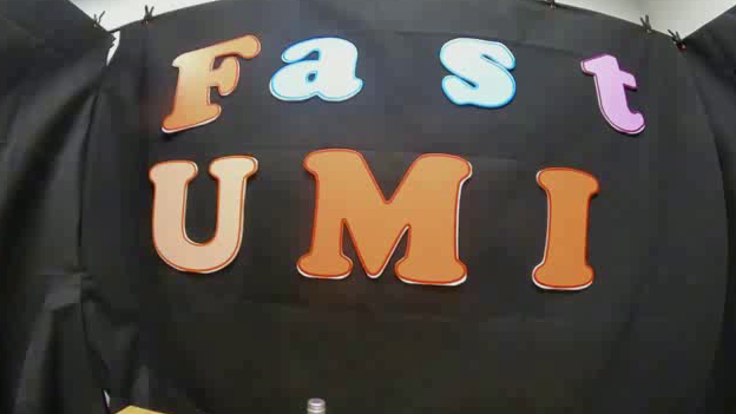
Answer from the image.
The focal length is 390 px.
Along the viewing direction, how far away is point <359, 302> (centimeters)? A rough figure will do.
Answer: 79 centimeters
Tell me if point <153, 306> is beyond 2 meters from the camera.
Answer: nope
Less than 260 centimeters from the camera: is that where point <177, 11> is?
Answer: yep
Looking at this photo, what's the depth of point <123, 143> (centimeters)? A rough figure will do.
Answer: 97 centimeters
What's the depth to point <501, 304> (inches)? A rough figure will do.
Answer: 30 inches
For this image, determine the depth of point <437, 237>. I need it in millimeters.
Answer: 794 millimeters
